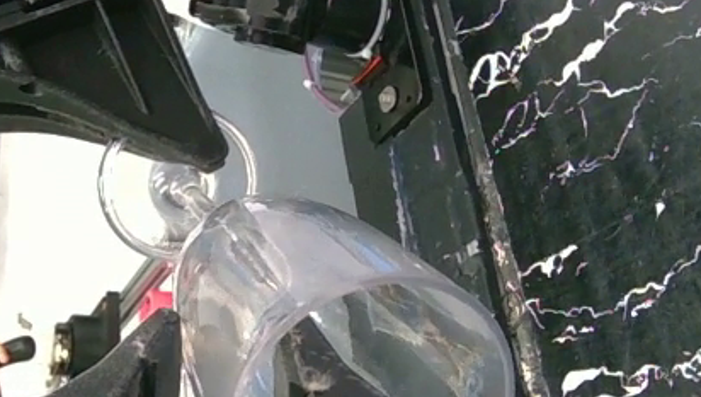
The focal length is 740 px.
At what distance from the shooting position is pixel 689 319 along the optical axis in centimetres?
34.9

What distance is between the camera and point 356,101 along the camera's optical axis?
62.1 cm

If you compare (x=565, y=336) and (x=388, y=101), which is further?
(x=388, y=101)

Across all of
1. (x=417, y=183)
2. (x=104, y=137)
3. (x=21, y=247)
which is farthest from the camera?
(x=21, y=247)

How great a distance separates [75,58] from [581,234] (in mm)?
272

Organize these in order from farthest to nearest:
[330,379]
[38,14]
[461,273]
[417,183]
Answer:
[417,183] > [461,273] > [38,14] > [330,379]

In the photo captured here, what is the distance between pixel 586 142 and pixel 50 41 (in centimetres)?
27.7

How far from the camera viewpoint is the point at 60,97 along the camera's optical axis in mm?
273

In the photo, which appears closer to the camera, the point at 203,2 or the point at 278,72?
the point at 203,2

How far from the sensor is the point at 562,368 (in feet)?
1.335

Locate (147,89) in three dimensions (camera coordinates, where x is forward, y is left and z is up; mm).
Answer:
(292, 82, 44)

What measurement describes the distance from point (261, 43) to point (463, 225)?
0.188m

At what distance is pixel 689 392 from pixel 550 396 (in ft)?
0.268

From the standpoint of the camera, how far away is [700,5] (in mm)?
365

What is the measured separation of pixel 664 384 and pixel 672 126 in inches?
4.74

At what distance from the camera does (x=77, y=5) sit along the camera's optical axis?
276mm

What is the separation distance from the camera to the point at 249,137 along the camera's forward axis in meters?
0.813

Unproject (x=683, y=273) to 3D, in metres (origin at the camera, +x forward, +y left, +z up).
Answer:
(0.355, -0.150, -0.035)

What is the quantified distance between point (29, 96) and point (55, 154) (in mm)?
2245

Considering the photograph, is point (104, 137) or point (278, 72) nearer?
point (104, 137)

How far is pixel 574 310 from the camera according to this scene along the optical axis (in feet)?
1.326

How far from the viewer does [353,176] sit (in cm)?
61.6

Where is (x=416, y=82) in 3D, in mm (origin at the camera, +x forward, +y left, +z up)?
(545, -45, 83)
